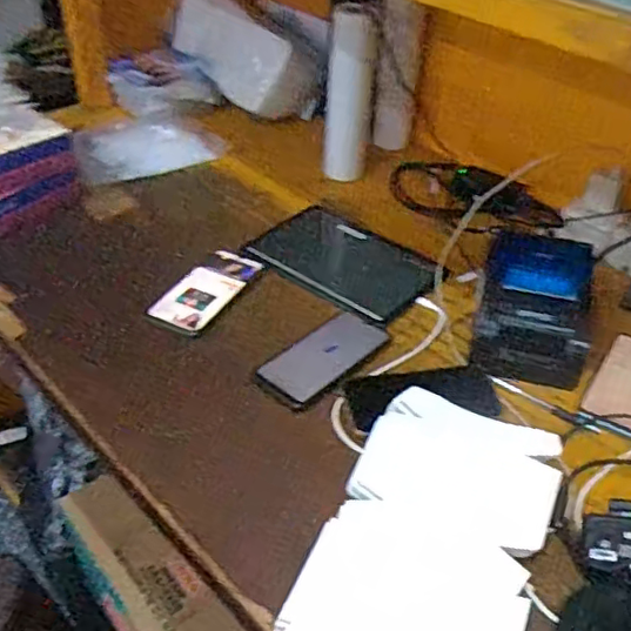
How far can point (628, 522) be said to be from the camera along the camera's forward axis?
586 mm

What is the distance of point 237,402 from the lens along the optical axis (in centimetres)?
74.7

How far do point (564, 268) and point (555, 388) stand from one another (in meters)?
0.14

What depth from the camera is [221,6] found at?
4.225ft

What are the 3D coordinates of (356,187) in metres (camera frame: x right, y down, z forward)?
(0.066, -0.201, 1.106)

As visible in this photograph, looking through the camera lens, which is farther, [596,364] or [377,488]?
[596,364]

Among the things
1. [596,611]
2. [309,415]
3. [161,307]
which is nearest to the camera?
[596,611]

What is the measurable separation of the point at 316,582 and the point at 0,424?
1.12m

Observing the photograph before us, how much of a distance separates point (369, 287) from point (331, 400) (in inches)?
8.26

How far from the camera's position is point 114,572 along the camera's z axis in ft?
3.34

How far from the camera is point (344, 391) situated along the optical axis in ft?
2.47

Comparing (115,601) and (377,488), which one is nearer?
(377,488)

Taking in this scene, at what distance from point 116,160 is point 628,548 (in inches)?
34.97

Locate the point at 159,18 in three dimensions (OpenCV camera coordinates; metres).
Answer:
(-0.281, -0.531, 1.277)

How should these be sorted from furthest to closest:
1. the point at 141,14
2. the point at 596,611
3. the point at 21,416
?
the point at 21,416
the point at 141,14
the point at 596,611

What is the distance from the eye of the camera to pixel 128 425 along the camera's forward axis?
2.357ft

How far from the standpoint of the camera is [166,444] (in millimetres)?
711

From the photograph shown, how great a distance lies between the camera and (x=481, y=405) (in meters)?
0.75

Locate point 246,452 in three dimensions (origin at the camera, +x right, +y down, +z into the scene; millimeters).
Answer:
(-72, 144, 709)

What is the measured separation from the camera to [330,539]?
1.965 feet

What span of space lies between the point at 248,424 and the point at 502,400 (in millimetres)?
278

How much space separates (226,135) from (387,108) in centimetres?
27.6

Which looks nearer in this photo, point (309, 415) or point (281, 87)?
point (309, 415)
